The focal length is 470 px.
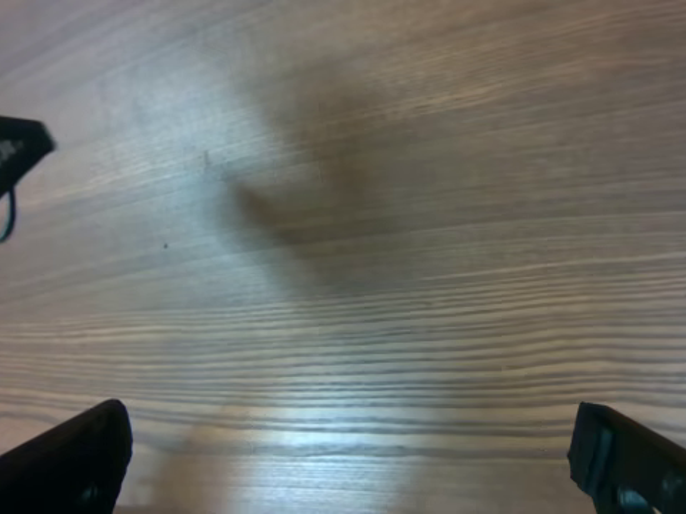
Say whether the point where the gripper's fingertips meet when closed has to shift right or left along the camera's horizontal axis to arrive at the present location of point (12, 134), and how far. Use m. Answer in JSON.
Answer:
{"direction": "left", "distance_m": 0.167}

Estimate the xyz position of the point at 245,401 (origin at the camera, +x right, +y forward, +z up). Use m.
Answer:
(-0.090, 0.430, -0.133)

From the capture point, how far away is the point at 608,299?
0.31 meters

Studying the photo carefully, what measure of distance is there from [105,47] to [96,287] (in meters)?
0.23

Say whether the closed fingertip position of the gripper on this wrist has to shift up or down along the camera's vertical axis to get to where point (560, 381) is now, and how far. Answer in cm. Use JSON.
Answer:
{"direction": "down", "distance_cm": 5.5}

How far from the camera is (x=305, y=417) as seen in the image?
1.339ft

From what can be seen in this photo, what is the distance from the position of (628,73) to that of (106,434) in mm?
334

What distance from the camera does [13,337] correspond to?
53.3cm

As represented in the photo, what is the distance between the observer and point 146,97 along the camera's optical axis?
42.0 cm

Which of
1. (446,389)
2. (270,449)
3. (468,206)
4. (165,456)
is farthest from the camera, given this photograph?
(165,456)

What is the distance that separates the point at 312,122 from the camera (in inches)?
14.42

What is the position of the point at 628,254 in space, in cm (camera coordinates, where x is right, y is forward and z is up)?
(19.0, 29.9, 0.1)

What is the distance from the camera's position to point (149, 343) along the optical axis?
46.1 cm

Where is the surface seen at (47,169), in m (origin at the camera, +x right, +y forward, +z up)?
(-0.298, 0.476, 0.089)

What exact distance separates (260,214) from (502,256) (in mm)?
198

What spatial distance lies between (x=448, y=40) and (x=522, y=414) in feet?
0.91

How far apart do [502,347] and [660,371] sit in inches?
4.07

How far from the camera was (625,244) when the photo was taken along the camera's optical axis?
299 mm

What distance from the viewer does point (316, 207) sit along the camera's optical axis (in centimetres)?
37.5

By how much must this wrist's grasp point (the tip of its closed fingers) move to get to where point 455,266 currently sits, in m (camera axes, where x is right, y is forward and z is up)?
(0.080, 0.247, 0.028)

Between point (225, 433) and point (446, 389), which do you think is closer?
point (446, 389)

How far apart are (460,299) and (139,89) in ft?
1.10

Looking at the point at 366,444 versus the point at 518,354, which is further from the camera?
the point at 366,444

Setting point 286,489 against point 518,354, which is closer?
point 518,354

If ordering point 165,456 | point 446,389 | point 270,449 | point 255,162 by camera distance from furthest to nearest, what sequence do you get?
point 165,456
point 270,449
point 255,162
point 446,389

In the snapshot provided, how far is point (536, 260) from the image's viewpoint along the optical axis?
12.63 inches

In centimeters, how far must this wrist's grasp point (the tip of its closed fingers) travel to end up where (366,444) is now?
32.1
